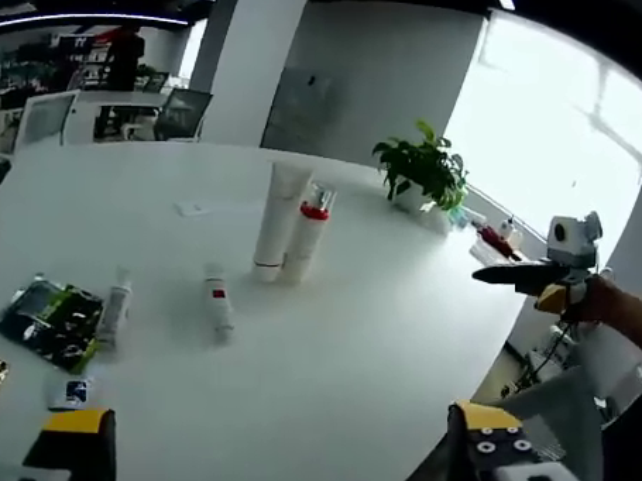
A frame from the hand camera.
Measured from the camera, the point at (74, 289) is 0.9 feet away.
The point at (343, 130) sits 10.3 feet from the camera.
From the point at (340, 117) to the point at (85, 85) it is 12.3 feet.
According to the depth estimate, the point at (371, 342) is 1.4 feet from the camera.
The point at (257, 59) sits 8.3 feet from the camera.
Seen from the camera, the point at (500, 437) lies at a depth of 0.2 feet.
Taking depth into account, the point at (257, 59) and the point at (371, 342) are 9.7 feet apart.
